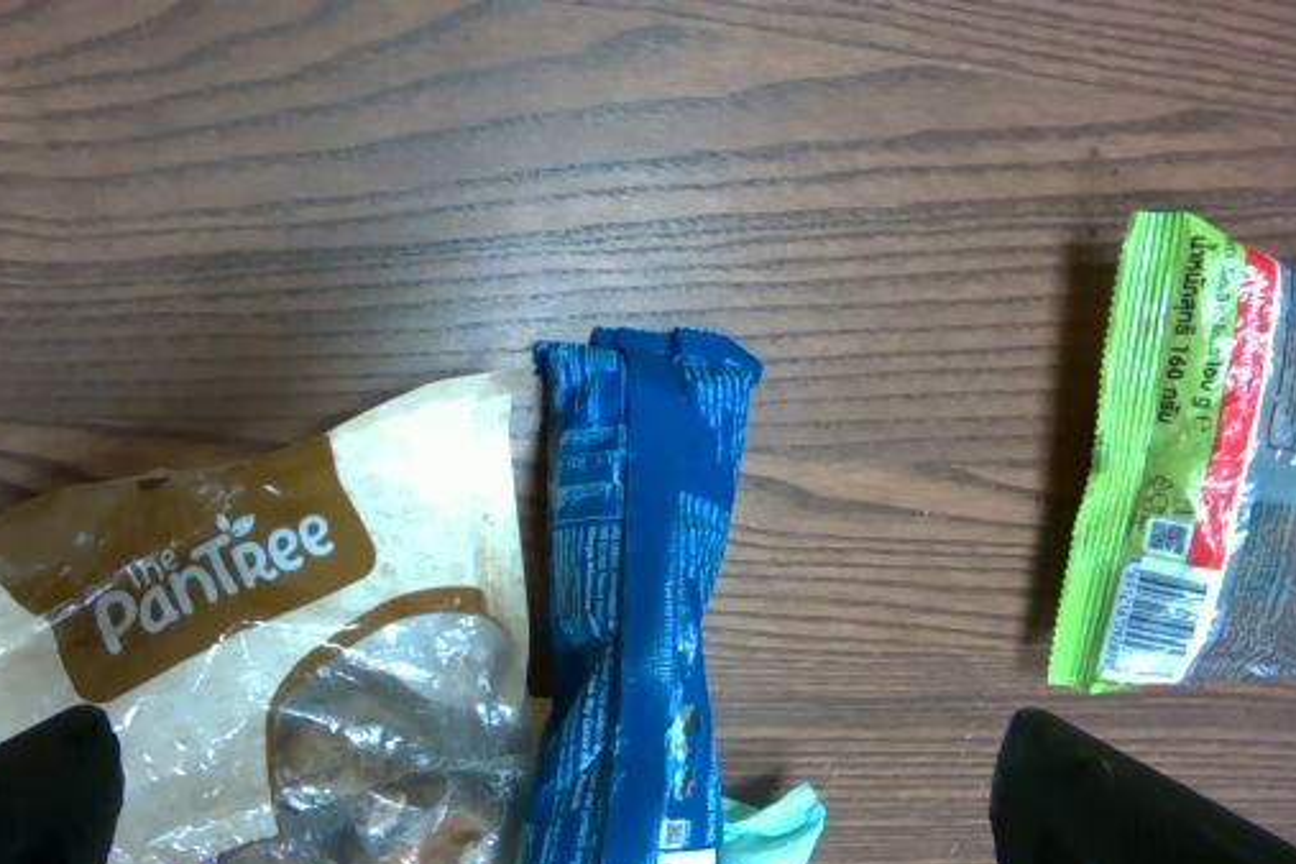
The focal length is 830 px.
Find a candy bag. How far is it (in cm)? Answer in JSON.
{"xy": [1215, 548], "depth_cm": 24.3}
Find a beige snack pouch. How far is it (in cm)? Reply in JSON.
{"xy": [267, 601], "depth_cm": 18.6}
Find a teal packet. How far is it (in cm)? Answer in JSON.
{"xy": [773, 834], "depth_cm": 23.5}
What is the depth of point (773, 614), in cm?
25.0
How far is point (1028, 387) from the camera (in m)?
0.260
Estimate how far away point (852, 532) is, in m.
0.253
